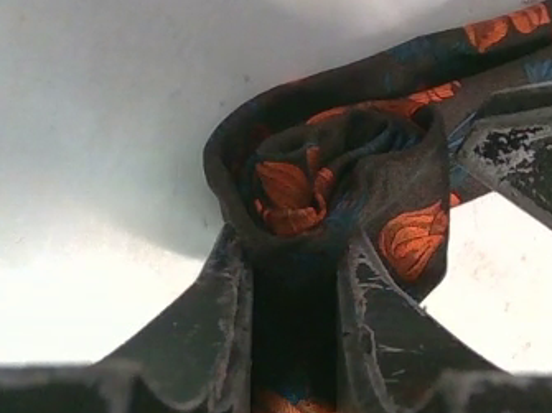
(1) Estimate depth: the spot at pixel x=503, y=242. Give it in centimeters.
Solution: I'd estimate 24.9 cm.
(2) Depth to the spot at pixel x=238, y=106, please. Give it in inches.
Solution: 6.6 in or so.
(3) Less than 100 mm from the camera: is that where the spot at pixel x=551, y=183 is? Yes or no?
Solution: No
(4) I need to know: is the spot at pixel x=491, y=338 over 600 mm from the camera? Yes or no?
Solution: No
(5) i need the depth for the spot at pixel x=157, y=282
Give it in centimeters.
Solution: It's roughly 17.5 cm from the lens.
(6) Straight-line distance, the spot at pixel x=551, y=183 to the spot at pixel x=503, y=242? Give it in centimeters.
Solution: Roughly 10.4 cm in a straight line.
